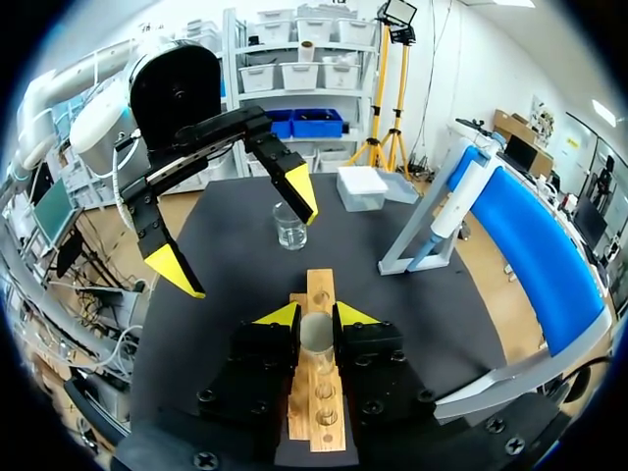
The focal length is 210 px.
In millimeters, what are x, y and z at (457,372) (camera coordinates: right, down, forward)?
(230, 235, 220)

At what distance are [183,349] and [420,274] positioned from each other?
1.529 ft

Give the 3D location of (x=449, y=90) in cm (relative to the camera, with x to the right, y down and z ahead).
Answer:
(160.7, -169.7, 171.4)

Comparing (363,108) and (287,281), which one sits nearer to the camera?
(287,281)

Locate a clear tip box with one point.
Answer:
(362, 187)

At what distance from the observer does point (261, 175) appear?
186.8cm

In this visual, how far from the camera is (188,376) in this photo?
21.9 cm

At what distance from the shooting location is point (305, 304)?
319mm

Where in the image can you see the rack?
(319,285)

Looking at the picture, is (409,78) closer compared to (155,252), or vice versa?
(155,252)

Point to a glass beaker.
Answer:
[289,226]

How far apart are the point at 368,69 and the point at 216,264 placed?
203.4cm

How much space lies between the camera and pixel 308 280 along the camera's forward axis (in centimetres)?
27.4

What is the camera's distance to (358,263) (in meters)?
0.40

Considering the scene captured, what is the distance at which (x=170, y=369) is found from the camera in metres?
0.22

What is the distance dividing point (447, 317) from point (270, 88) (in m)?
1.80

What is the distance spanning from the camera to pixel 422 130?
2097 millimetres

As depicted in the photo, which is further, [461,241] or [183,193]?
[183,193]

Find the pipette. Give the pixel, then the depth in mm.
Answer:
(456, 206), 196 mm

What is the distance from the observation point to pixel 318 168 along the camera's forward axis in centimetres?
201.7

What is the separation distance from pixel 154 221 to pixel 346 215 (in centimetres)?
44.8
